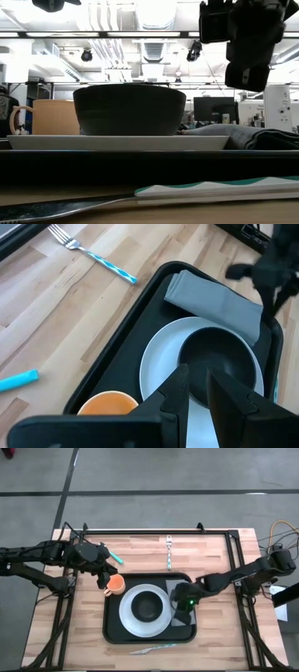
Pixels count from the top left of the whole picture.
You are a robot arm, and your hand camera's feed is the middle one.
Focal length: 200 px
Q1. Identify whether the end effector should move up or down in the wrist image to point at the cup at x=106, y=403.
A1. Down.

Q2. Looking down the gripper's axis, how far ahead of the tips is the plate at x=159, y=358?
A2. 27 cm.

Q3. Does the TCP fall short of the cup at x=106, y=403 after 28 cm along its heading? True or false?
A3. False.

Q4. What lateral offset separates the cup at x=106, y=403 from the gripper's fingertips?
A4. Left: 11 cm.

Q5. how far is the plate at x=159, y=358 off the gripper centerline, left or right?
A5. Left: 5 cm.

